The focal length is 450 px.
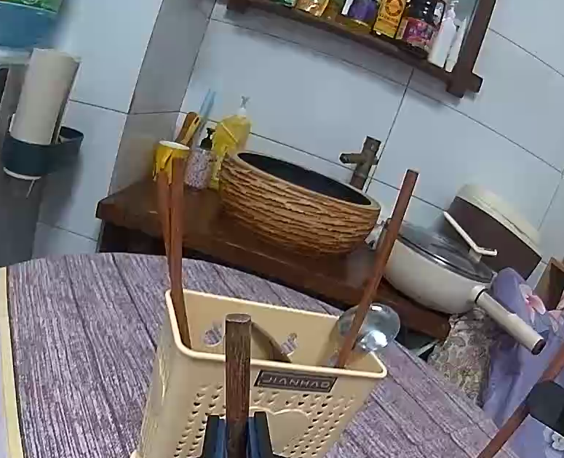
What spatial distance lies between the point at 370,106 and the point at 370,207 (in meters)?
0.406

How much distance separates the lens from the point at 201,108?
3.934ft

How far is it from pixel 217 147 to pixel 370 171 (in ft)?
1.445

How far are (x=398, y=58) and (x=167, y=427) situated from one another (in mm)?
1171

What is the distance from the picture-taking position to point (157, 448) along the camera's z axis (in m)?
0.245

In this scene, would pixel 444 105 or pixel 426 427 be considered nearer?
pixel 426 427

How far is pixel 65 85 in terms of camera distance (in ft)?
2.210

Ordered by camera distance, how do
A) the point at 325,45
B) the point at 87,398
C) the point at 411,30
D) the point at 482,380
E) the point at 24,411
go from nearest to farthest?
the point at 24,411
the point at 87,398
the point at 482,380
the point at 411,30
the point at 325,45

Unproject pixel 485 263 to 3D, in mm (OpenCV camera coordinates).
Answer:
(512, 68, 1039)

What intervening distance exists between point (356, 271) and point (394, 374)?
0.391 metres

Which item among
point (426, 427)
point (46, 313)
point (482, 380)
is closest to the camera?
point (46, 313)

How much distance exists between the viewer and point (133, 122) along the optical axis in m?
0.919

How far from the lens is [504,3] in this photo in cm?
112.0

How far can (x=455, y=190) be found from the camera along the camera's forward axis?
127.9cm

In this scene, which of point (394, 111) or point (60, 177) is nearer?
point (60, 177)

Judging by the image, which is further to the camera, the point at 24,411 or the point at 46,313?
the point at 46,313

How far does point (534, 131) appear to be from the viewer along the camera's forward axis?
3.993ft

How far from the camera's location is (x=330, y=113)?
1.240 metres

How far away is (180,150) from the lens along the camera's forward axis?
1.114 meters

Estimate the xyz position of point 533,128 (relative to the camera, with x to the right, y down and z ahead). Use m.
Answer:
(0.783, -0.345, 1.215)

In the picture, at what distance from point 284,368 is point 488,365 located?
0.801 meters

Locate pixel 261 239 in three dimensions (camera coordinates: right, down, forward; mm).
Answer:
(-43, 22, 942)

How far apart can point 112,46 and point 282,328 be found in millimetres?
773
